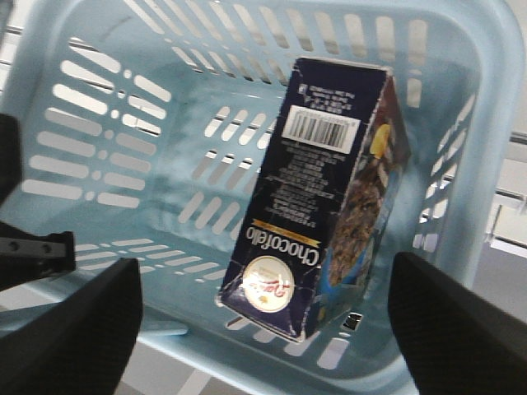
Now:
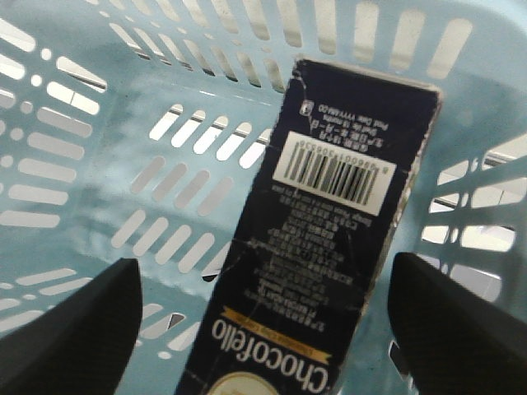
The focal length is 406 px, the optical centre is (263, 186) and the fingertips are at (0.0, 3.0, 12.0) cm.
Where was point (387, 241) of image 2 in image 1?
[354, 169]
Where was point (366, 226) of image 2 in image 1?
[341, 161]
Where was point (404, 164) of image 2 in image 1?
[365, 119]
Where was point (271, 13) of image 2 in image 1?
[286, 26]
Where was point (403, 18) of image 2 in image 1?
[378, 22]
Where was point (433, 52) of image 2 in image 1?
[407, 45]
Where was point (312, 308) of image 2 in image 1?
[307, 213]
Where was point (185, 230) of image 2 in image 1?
[235, 206]
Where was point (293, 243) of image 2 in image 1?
[295, 176]
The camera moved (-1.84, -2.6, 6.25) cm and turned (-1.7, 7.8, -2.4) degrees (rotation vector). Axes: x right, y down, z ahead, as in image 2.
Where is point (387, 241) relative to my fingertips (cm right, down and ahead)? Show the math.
Match in image 1: (354, 169)
Lens distortion: small
Without the rotation = (354, 169) rotated by (1.7, -7.8, 2.4) degrees = (298, 160)
Shift in x = 298 - 387 = -89 px
Pixels from centre = 298 - 263 = 35 px
Depth = (focal length * move right - pixels from centre * move ahead) / shift = (406 * (-1.84) - 35 * 6.25) / (-89) = (-747.04 - 218.75) / (-89) = -965.79 / (-89) = 10.9 cm
Right of the camera = (x - centre x) * depth / focal length = (387 - 263) * 10.9 / 406 = 3.3 cm
Down from the camera = (y - centre y) * depth / focal length = (241 - 186) * 10.9 / 406 = 1.5 cm
Offset = (right, down, depth) - fingertips = (3.3, 1.5, 10.9) - (0.0, 3.0, 12.0) = (3.3, -1.5, -1.1) cm
Is that point where the fingertips would close? no
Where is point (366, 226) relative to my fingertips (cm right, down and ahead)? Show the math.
Match in image 1: (341, 161)
Lens distortion: small
Without the rotation = (341, 161) rotated by (1.7, -7.8, 2.4) degrees = (286, 151)
Shift in x = 286 - 366 = -80 px
Pixels from centre = 286 - 263 = 23 px
Depth = (focal length * move right - pixels from centre * move ahead) / shift = (406 * (-1.84) - 23 * 6.25) / (-80) = (-747.04 - 143.75) / (-80) = -890.79 / (-80) = 11.1 cm
Right of the camera = (x - centre x) * depth / focal length = (366 - 263) * 11.1 / 406 = 2.8 cm
Down from the camera = (y - centre y) * depth / focal length = (226 - 186) * 11.1 / 406 = 1.1 cm
Offset = (right, down, depth) - fingertips = (2.8, 1.1, 11.1) - (0.0, 3.0, 12.0) = (2.8, -1.9, -0.9) cm
Is that point where the fingertips would close? no
